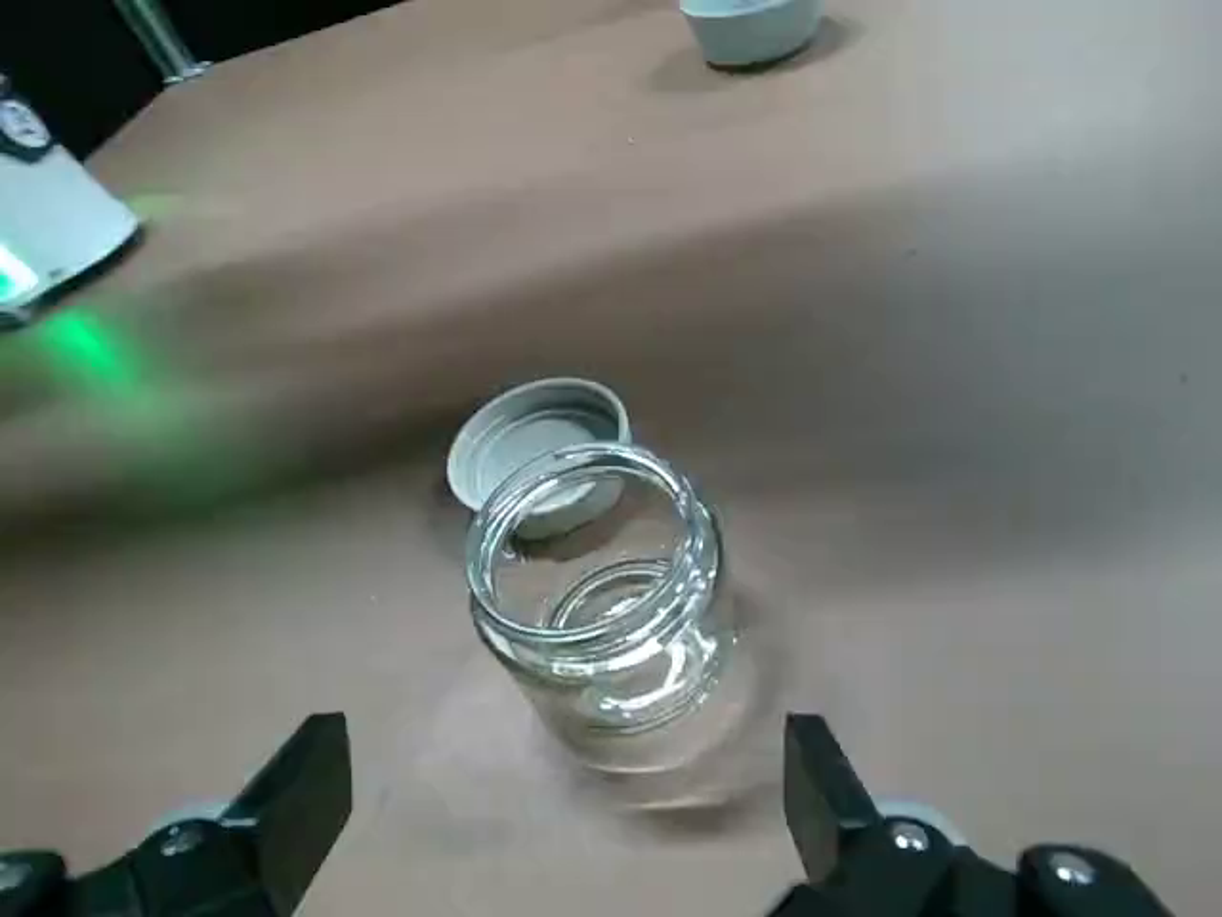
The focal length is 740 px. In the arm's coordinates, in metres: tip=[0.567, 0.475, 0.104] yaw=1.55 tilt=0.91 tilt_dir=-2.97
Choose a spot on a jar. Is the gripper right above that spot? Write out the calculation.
Jar: at (579, 650)
Going straight down, the gripper lands at: (668, 860)
Gap right in the picture ≈ -0.014 m
Gap up in the picture ≈ 0.045 m
Picture right, in the arm's axes = (cos(yaw), sin(yaw)) = (cos(1.55), sin(1.55)) = (0.021, 1.000)
Picture up, in the arm's axes = (-sin(yaw), cos(yaw)) = (-1.000, 0.021)
Move = gap right × picture right + gap up × picture up = -0.014 × (0.021, 1.000) + 0.045 × (-1.000, 0.021) = (-0.045, -0.013) m
New position = tip + move = (0.567, 0.475) + (-0.045, -0.013) = (0.522, 0.462) m
Distance to move = √((-0.045)² + (-0.013)²) = 0.047 m
Lined up (within 0.02 m)? 0.047 ≥ 0.02, so no
